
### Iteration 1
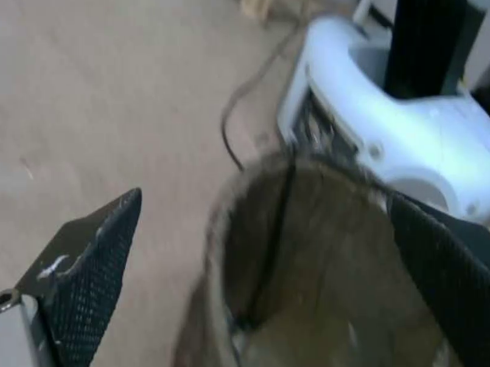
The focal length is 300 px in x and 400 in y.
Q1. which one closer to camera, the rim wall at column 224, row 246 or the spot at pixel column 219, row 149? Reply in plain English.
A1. The rim wall at column 224, row 246 is closer.

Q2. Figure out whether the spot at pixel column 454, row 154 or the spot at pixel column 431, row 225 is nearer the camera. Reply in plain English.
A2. Going with the spot at pixel column 431, row 225.

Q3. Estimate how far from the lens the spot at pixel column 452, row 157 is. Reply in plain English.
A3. Approximately 531 millimetres.


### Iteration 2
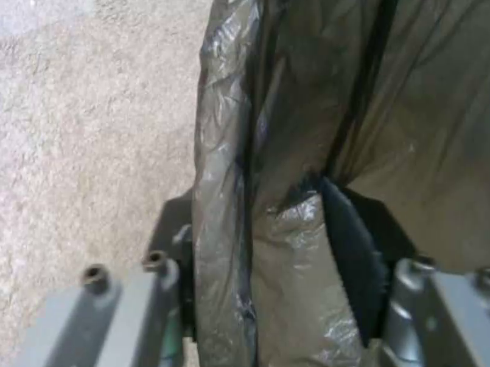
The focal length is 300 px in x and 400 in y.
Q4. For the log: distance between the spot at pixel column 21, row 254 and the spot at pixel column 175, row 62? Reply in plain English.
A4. About 221 millimetres, straight-line.

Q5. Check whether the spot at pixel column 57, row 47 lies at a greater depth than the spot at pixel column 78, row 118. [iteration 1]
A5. yes

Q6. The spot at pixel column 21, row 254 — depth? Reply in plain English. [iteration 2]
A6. Close to 267 millimetres.

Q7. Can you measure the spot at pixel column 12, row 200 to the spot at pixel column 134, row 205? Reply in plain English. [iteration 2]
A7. About 117 millimetres apart.

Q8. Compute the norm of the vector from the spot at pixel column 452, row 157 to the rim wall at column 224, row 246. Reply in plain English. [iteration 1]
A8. 488 millimetres

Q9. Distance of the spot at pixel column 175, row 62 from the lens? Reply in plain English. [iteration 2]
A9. Around 355 millimetres.

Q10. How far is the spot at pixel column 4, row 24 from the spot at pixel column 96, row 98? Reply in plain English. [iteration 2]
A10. The distance is about 127 millimetres.

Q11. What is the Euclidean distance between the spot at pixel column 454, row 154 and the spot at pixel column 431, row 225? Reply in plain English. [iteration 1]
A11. approx 527 millimetres

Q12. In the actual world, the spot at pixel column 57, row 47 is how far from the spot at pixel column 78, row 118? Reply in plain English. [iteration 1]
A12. About 191 millimetres apart.

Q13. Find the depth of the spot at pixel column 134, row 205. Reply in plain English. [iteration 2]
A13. About 302 millimetres.

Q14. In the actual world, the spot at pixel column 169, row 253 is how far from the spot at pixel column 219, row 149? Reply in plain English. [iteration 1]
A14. Somewhere around 249 millimetres.

